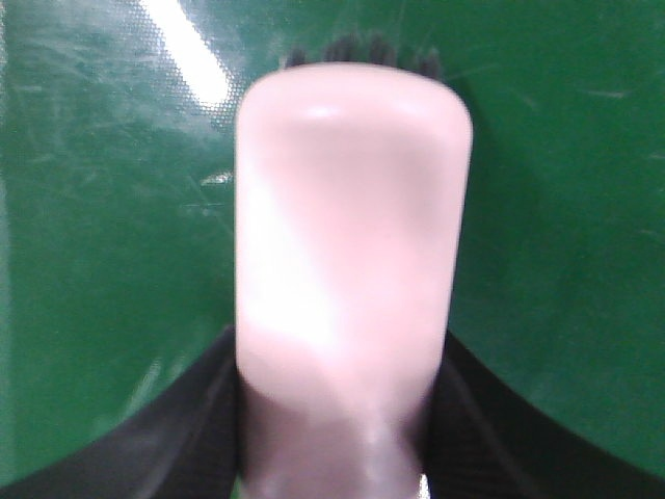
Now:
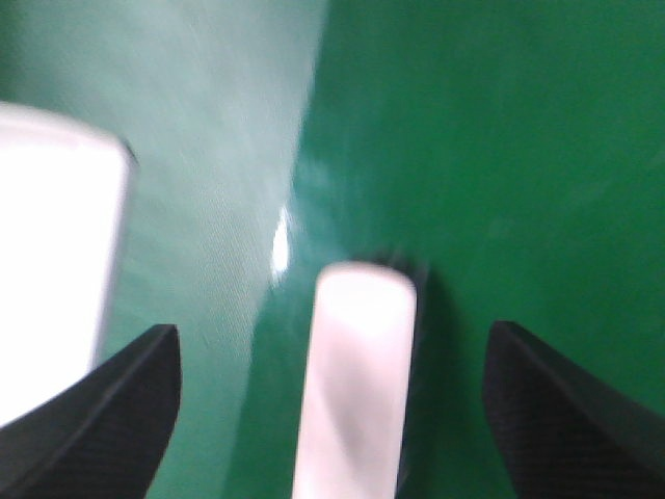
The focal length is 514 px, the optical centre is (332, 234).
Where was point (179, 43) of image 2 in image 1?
out of view
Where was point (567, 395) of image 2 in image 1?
on the gripper
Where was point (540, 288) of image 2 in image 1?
[459, 42]
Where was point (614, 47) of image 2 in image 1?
out of view
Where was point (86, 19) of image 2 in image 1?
out of view
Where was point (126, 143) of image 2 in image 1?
out of view
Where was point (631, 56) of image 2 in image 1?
out of view
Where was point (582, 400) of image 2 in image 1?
on the gripper
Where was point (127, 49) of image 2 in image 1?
out of view
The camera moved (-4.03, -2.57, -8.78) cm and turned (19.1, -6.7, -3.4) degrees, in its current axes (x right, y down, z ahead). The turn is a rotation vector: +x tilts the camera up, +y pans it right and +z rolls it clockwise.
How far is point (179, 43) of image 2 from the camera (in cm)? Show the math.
In image 1: out of view, so can't triangulate
Depth ≈ 25.6 cm
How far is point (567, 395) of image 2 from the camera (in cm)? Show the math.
In image 1: it moves with the camera, so can't triangulate
Depth ≈ 8.9 cm
